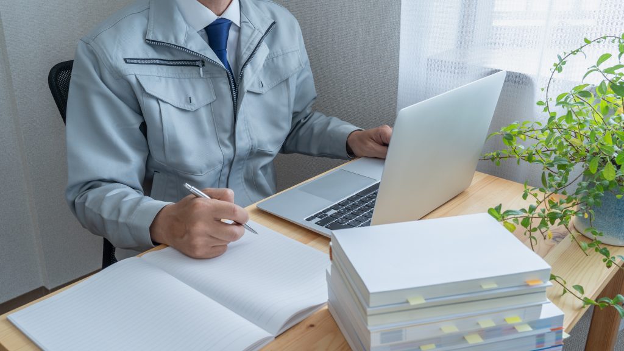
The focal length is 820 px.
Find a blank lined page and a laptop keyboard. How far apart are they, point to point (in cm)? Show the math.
Blank lined page: at (135, 315), depth: about 88.8 cm
Laptop keyboard: at (348, 211), depth: about 112.1 cm
Difference across the image: about 26.2 cm
Depth difference = 112.1 - 88.8 = 23.3 cm
Distance = sqrt(difference across the image^2 + depth difference^2) = sqrt(26.2^2 + 23.3^2) = 35.1 cm
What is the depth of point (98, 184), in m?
1.150
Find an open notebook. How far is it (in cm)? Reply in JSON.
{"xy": [185, 300], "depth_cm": 90.5}
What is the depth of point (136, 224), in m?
1.070
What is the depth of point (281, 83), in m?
1.387
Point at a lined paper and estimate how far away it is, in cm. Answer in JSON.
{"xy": [256, 277], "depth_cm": 94.7}
